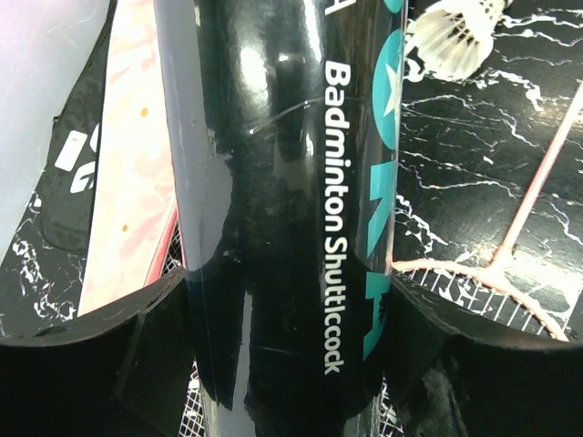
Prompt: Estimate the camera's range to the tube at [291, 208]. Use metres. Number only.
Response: 0.083

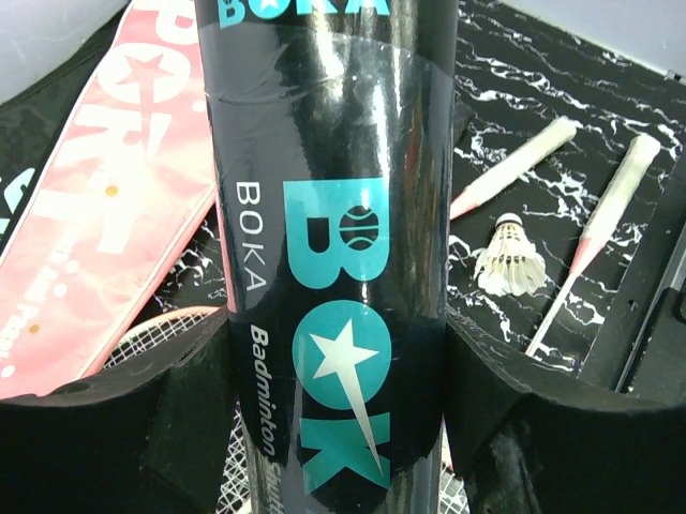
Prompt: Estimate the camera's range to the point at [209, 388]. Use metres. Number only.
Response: 0.102

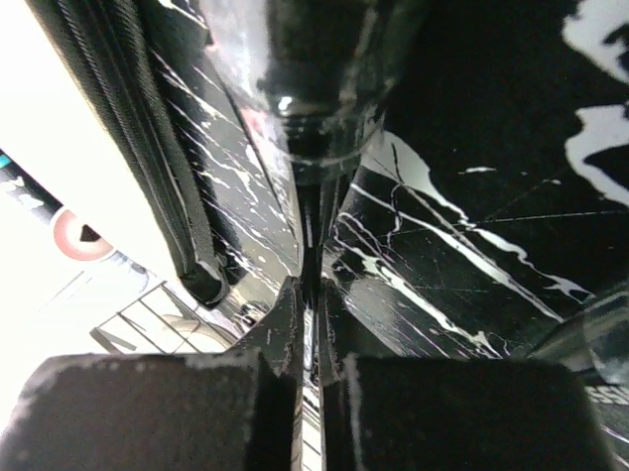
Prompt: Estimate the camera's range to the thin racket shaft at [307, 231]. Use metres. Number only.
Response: 0.090

